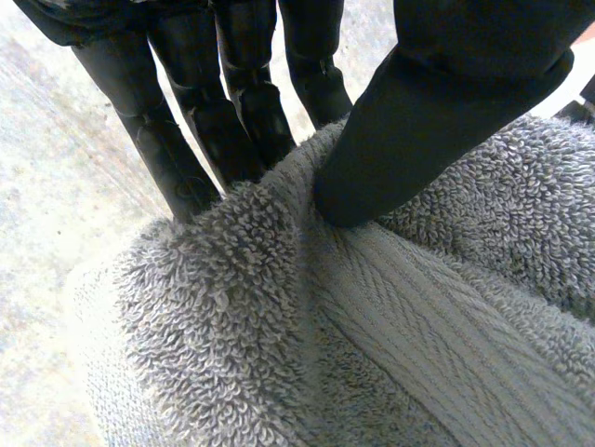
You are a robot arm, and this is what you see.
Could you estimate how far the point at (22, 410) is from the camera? 58.1 centimeters
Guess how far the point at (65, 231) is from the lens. 61.0 centimeters
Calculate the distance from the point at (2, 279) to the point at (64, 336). 13.1 centimeters
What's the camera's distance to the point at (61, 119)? 60.6 centimeters
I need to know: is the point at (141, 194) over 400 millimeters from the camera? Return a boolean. true
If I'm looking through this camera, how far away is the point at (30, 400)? 58.6 centimeters
